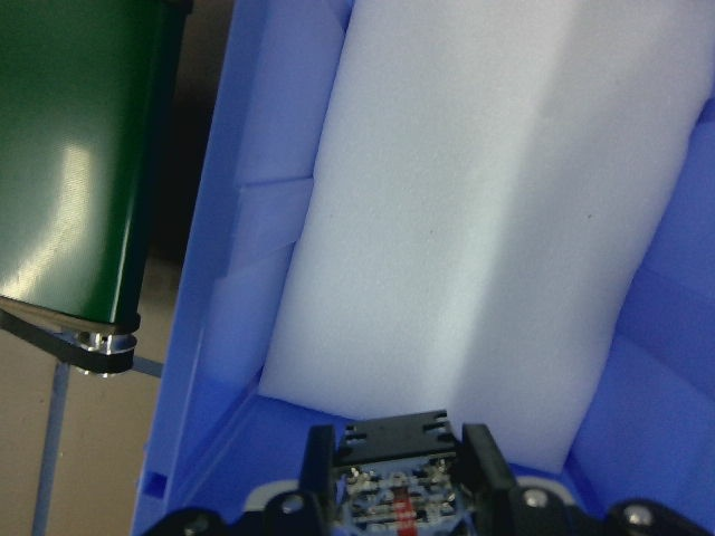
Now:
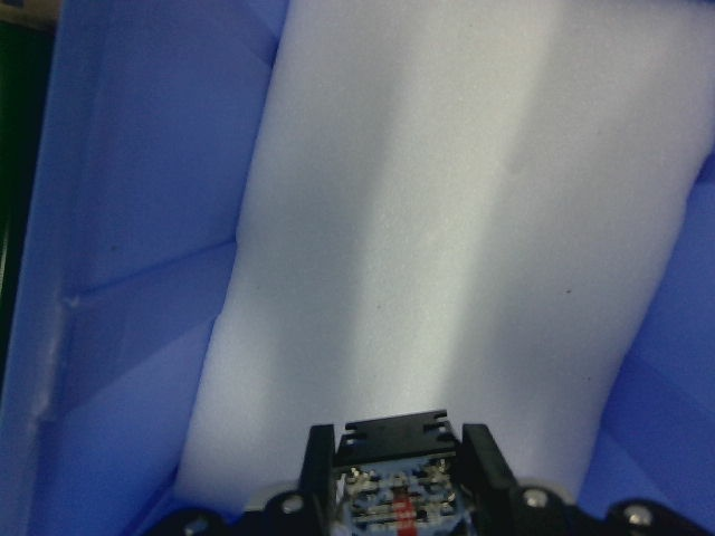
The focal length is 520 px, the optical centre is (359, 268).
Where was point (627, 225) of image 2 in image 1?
[639, 159]
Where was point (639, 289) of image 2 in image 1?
[649, 213]
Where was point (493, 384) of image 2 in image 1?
[526, 295]
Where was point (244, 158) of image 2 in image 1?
[323, 105]
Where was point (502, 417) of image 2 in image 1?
[533, 323]
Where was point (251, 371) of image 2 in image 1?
[324, 287]
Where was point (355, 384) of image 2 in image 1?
[411, 297]
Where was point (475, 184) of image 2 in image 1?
[513, 127]
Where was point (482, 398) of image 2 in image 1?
[516, 307]
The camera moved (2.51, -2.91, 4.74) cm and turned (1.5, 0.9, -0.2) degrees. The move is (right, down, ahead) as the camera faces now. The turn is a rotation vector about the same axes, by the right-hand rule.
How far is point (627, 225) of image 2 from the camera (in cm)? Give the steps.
Match in image 1: (639, 159)
Lens distortion: small
Corrected for the turn = (639, 159) rotated by (-1.5, -0.9, 0.2) degrees = (628, 175)
Disparity in y = 175 − 225 = -50 px
Pixels from centre = 175 − 268 = -93 px
Depth = (focal length × move down − pixels from centre × move ahead) ÷ disparity = (520 × (-2.91) − (-93) × 4.74) ÷ (-50) = (-1513.2 − (-440.82)) ÷ (-50) = -1072.38 ÷ (-50) = 21.4 cm
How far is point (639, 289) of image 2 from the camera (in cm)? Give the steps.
Match in image 1: (649, 213)
Lens distortion: small
Corrected for the turn = (649, 213) rotated by (-1.5, -0.9, 0.2) degrees = (638, 228)
Disparity in y = 228 − 289 = -61 px
Pixels from centre = 228 − 268 = -40 px
Depth = (focal length × move down − pixels from centre × move ahead) ÷ disparity = (520 × (-2.91) − (-40) × 4.74) ÷ (-61) = (-1513.2 − (-189.6)) ÷ (-61) = -1323.6 ÷ (-61) = 21.7 cm
